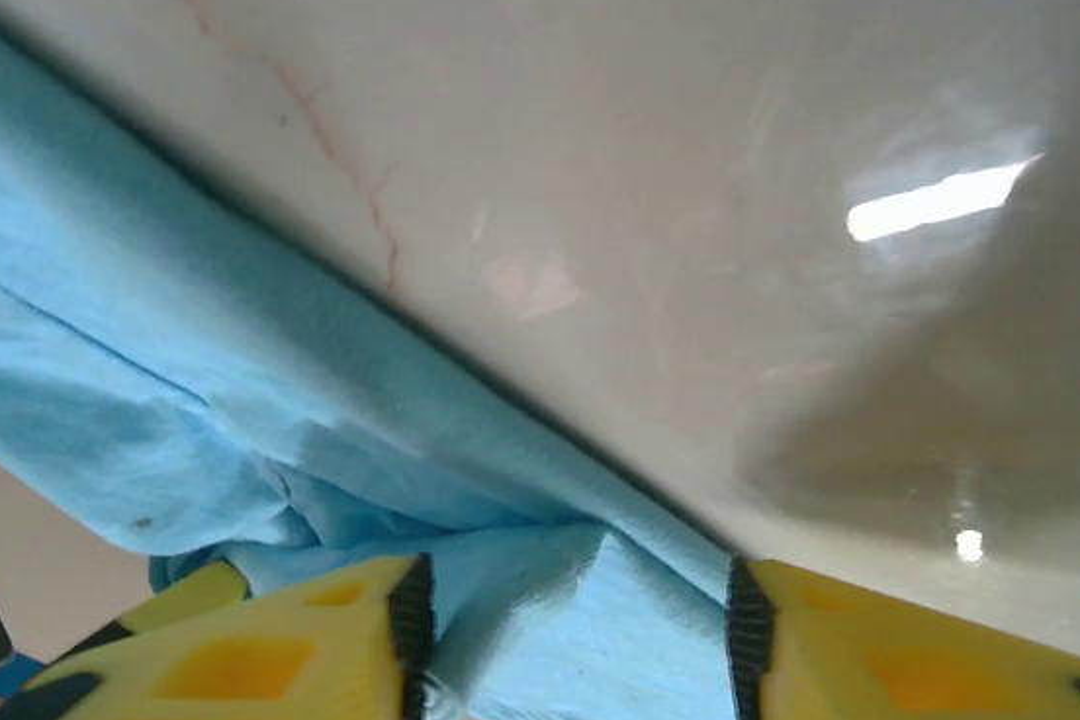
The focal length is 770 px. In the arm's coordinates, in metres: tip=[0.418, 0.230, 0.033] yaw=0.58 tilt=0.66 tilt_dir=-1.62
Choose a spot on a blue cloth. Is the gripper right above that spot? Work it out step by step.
Blue cloth: pixel (159, 364)
Where the gripper would land: (629, 488)
Error right in the image ≈ -0.071 m
Error up in the image ≈ -0.001 m
Image right, in the arm's axes = (cos(yaw), sin(yaw)) = (cos(0.58), sin(0.58)) = (0.836, 0.548)
Image up, in the arm's axes = (-sin(yaw), cos(yaw)) = (-0.548, 0.836)
Move = error right * image right + error up * image up = -0.071 * (0.836, 0.548) + (-0.001) * (-0.548, 0.836) = (-0.059, -0.040) m
New position = tip + move = (0.418, 0.230) + (-0.059, -0.040) = (0.359, 0.190) m
Distance to move = sqrt((-0.059)^2 + (-0.040)^2) = 0.071 m
Lined up (within 0.02 m)? 0.071 >= 0.02, so no
